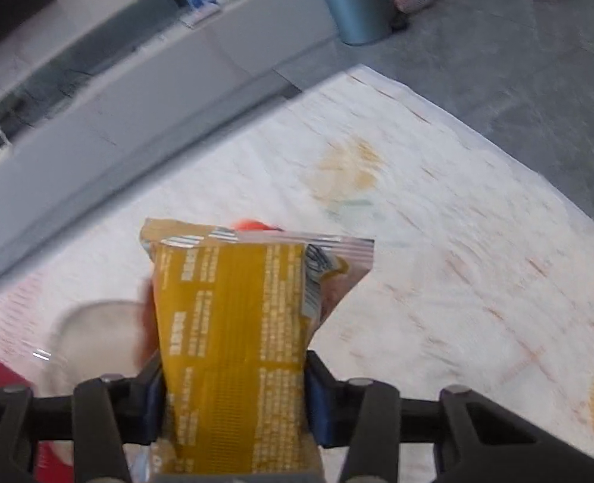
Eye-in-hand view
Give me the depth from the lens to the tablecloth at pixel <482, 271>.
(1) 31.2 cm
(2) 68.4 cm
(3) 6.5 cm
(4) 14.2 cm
1

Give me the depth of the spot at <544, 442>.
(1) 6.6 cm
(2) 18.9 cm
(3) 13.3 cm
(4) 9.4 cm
1

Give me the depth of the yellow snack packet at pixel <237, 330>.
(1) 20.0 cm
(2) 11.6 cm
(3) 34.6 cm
2

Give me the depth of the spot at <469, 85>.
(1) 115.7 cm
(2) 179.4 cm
1

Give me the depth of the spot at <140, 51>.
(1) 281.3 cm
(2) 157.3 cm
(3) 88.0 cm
2

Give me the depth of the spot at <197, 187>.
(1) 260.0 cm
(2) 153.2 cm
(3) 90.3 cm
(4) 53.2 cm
4

